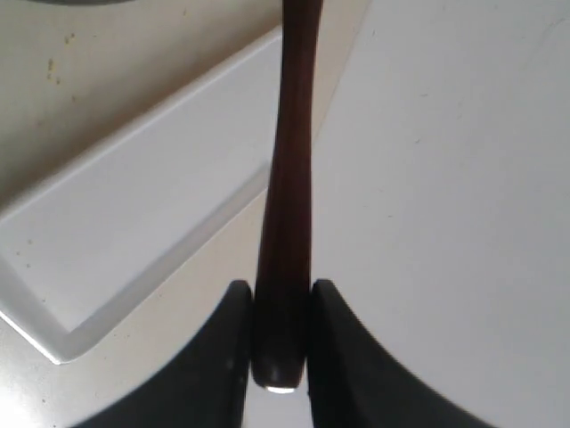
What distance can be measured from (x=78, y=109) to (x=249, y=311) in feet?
0.508

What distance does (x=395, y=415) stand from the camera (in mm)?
63

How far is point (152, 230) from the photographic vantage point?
0.333 metres

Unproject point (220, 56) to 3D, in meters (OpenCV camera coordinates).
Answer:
(-0.039, -0.086, 0.273)

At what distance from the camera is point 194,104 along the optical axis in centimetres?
27.9

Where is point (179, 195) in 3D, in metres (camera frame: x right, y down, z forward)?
(-0.079, 0.001, 0.333)

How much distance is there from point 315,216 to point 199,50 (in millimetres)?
370

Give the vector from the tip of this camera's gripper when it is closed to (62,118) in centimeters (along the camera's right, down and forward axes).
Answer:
(-10.1, -6.7, 8.3)

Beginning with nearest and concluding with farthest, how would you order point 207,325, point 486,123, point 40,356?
point 207,325 < point 40,356 < point 486,123

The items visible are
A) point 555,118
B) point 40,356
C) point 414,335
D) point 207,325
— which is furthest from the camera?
point 414,335

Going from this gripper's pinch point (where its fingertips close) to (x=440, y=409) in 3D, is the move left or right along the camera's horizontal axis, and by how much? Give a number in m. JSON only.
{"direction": "right", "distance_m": 0.023}

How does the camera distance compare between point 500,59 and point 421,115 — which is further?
point 421,115

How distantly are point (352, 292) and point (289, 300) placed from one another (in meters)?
0.536

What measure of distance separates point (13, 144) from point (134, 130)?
2.53 inches

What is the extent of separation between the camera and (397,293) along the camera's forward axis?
0.563 metres

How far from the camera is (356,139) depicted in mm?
491

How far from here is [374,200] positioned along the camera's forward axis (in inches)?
20.29

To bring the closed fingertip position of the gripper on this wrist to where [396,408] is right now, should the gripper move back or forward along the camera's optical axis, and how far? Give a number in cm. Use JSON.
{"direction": "back", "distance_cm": 5.6}

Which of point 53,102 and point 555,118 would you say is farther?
point 555,118

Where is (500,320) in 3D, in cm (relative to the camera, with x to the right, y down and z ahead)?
(23.9, 13.8, 48.7)

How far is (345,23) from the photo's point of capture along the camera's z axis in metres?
0.396

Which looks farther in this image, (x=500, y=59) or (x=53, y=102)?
(x=500, y=59)

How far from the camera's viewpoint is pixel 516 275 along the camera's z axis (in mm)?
447

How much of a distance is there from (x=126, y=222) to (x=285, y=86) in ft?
0.708

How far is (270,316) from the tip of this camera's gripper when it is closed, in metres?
0.017

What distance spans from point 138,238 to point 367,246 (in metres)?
0.320

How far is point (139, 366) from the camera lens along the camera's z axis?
0.485 meters
